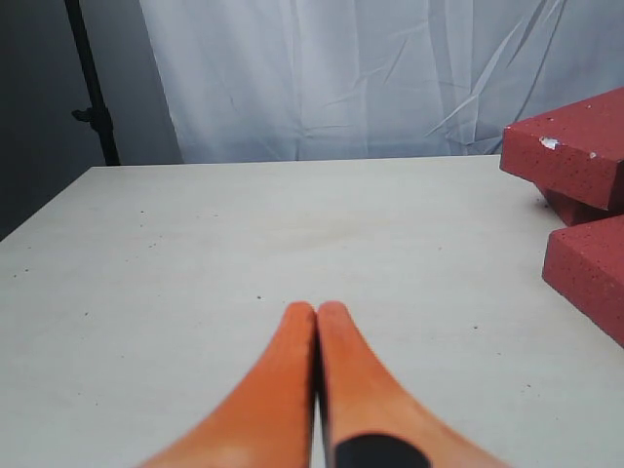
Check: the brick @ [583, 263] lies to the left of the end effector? No.
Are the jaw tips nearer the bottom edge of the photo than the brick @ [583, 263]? Yes.
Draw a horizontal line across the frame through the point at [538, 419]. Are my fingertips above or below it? Above.
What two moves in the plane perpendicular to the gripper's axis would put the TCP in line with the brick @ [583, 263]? 0.208 m to the right, then 0.095 m down.
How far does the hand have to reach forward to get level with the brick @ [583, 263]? Around 0.233 m.
